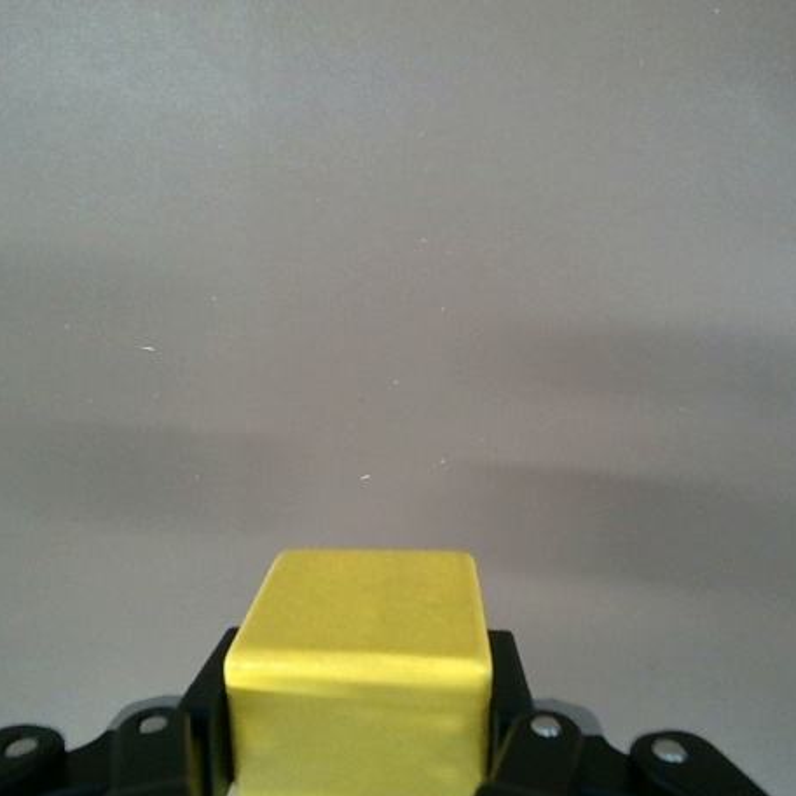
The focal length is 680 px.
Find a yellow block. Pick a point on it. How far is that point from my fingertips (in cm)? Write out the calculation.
Where the fingertips would meet: at (373, 667), depth ≈ 16.4 cm
Yellow block: at (356, 667), depth ≈ 12.5 cm
Ahead = object depth - fingertip depth = 12.5 - 16.4 = -3.9 cm
Right of the fingertips ≈ 0.0 cm
Down from the fingertips ≈ -1.4 cm
Straight-line distance = √(ahead² + right² + down²) = √((-3.9)² + 0.0² + (-1.4)²) = 4.1 cm
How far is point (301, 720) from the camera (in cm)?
12.6
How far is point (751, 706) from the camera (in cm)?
37.6
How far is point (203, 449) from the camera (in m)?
0.343
